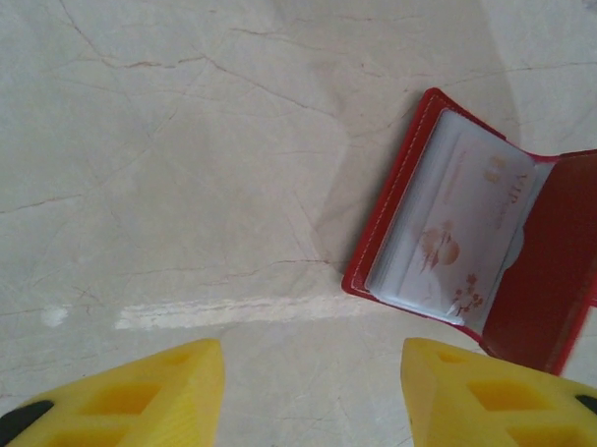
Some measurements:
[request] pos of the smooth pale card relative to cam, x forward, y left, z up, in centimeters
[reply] [19.3, -7.8, -1.3]
